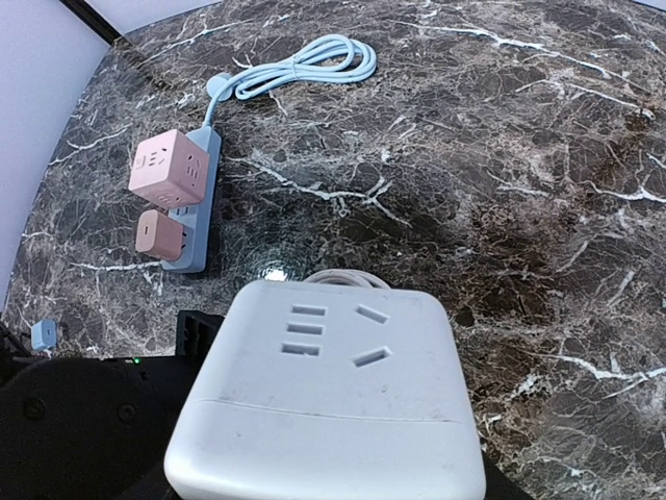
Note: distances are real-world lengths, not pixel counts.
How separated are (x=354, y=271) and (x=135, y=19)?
79.9 centimetres

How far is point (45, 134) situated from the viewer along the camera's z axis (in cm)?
61.2

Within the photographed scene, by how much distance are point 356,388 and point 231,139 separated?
1.314 feet

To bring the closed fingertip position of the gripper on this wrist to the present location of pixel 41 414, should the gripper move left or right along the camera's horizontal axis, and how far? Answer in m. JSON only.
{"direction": "left", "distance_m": 0.073}

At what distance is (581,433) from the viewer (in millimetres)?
211

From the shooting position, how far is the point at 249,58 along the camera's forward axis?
1.472ft

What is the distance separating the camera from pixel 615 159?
0.843 ft

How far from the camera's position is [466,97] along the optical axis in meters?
0.325

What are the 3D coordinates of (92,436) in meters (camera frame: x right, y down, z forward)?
(-0.061, 0.049, 0.072)

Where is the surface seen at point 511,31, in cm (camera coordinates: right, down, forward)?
(22.3, -26.0, 32.9)

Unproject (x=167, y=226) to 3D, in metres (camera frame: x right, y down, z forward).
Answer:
(-0.156, -0.024, 0.332)

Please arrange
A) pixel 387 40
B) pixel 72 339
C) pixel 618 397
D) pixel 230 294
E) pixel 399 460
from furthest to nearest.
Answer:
pixel 72 339 > pixel 387 40 > pixel 230 294 > pixel 618 397 > pixel 399 460

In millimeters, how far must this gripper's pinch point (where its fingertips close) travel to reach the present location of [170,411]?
94

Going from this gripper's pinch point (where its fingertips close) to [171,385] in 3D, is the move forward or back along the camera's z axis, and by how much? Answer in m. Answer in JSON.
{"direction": "forward", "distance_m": 0.067}

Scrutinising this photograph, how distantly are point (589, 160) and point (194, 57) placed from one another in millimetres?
567

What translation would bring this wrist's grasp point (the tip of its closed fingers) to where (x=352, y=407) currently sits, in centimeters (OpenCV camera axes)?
(0.5, -2.4, -3.5)

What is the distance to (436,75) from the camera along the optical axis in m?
0.343

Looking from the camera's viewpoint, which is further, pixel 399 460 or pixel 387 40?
pixel 387 40

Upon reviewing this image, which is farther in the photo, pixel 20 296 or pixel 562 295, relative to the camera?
pixel 20 296

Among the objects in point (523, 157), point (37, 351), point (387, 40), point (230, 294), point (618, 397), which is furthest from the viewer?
point (37, 351)

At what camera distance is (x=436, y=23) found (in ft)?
1.196

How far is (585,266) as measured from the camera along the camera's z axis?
0.812 feet

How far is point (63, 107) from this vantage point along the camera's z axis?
0.640 m

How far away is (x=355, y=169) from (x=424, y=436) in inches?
12.24

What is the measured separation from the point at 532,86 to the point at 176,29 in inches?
24.32

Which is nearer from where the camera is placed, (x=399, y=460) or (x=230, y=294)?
(x=399, y=460)

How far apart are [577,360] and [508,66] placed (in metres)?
0.304
